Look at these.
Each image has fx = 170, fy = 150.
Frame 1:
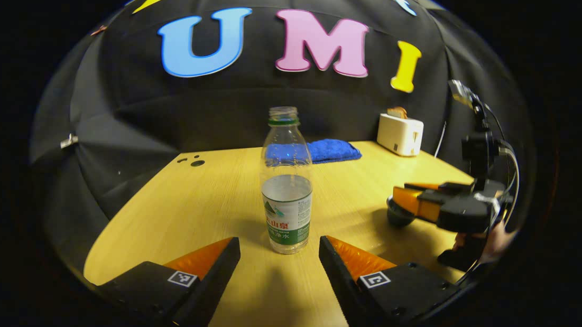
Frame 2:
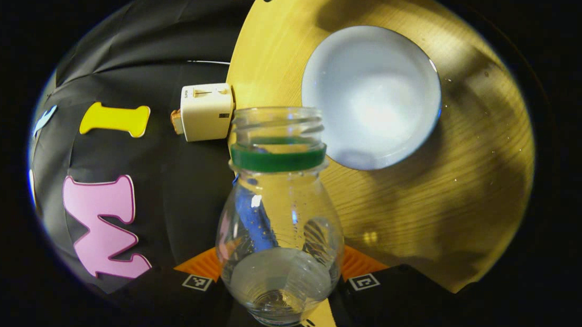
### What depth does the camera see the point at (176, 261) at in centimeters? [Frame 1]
Approximately 8.2 cm.

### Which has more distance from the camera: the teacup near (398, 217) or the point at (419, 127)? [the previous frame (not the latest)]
My answer is the point at (419, 127).

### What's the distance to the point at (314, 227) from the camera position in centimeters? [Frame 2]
Estimated at 7.6 cm.

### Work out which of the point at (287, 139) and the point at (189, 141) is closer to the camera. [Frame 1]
That's the point at (287, 139).

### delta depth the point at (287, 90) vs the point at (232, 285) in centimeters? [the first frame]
It's 33.0 cm deeper.

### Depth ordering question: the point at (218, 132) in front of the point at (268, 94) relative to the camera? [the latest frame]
No

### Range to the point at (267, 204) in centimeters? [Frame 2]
I'd estimate 7.5 cm.

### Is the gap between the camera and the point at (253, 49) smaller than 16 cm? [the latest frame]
No

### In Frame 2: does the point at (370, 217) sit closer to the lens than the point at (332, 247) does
No

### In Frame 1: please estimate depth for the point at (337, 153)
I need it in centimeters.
Close to 51.3 cm.

